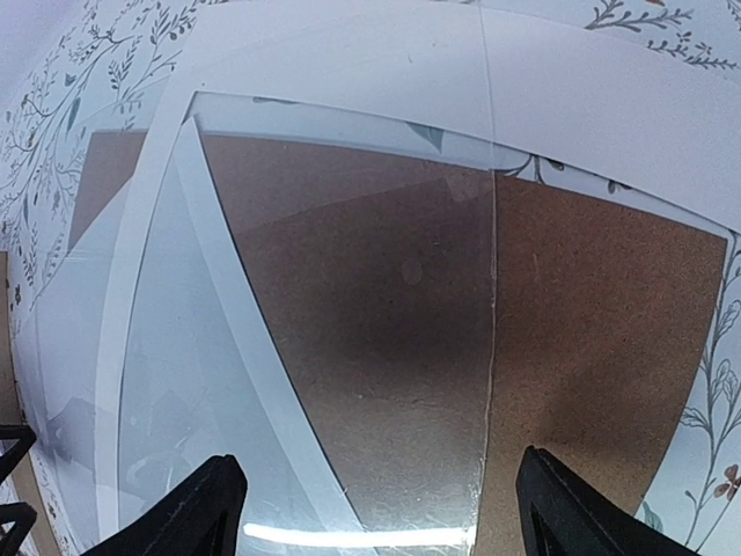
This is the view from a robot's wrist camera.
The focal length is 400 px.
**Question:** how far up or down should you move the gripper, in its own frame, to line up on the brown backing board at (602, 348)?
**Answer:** Up by 2.6 cm

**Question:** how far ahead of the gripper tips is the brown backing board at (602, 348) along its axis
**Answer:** Approx. 1.8 cm

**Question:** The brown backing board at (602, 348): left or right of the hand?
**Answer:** Right

